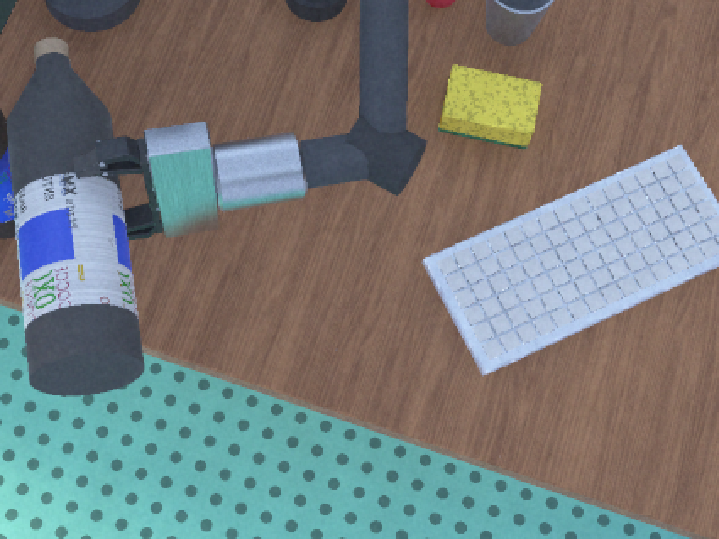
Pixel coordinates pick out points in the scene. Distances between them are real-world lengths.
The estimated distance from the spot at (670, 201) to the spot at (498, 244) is 7.3 inches.
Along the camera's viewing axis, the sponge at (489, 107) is 46.6 inches out.
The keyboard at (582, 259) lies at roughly 45.5 inches from the camera.
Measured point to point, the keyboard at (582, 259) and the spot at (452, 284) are 5.3 inches apart.
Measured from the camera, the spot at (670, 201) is 46.7 inches away.
